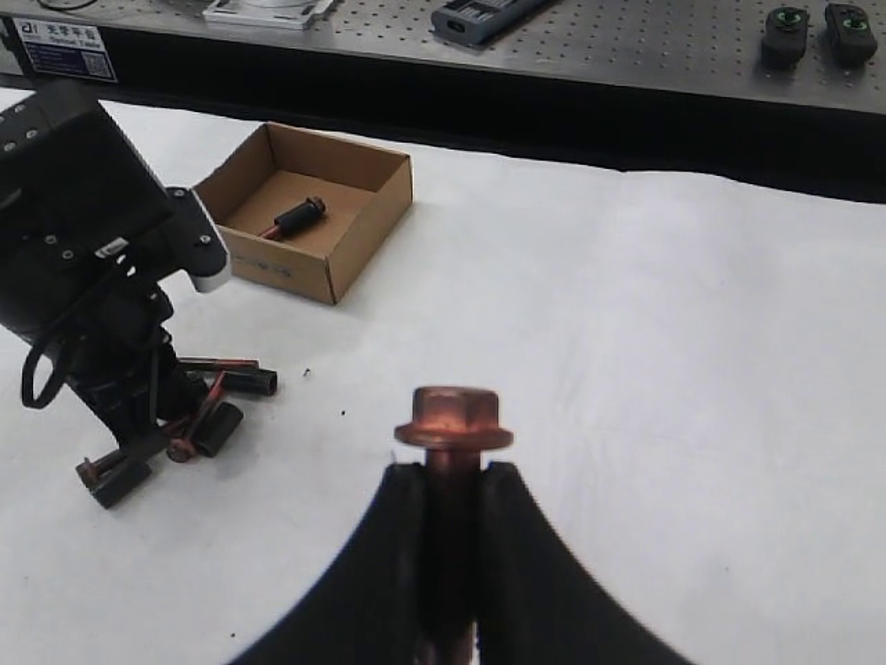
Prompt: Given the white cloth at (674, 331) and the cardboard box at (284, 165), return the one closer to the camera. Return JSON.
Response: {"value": "white cloth"}

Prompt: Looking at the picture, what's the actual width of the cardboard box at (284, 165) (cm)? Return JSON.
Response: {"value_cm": 16.6}

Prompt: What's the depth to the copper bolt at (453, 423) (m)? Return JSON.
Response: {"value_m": 0.110}

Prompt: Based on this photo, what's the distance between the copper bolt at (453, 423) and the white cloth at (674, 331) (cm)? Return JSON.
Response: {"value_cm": 44.5}

